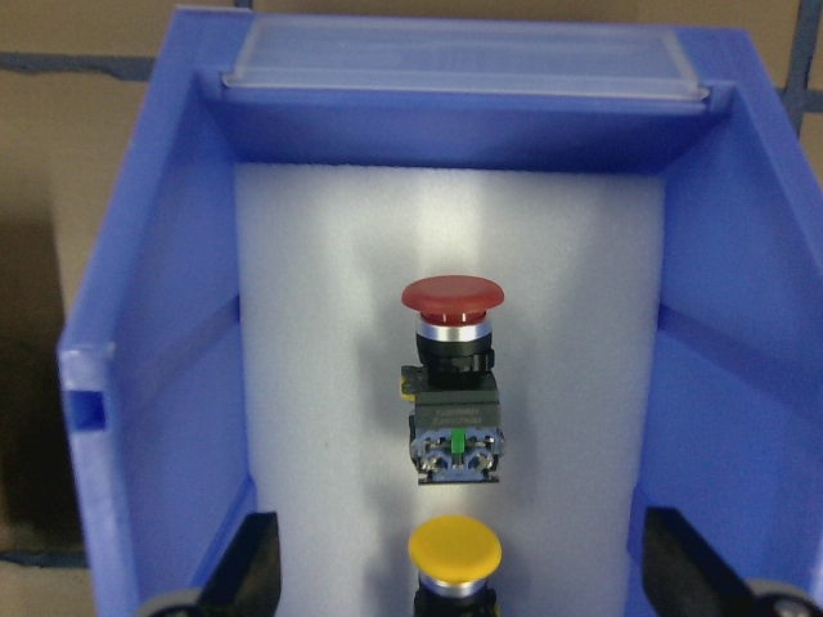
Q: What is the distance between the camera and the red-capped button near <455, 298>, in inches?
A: about 8.4 in
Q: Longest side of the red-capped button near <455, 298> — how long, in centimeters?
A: about 3.7 cm
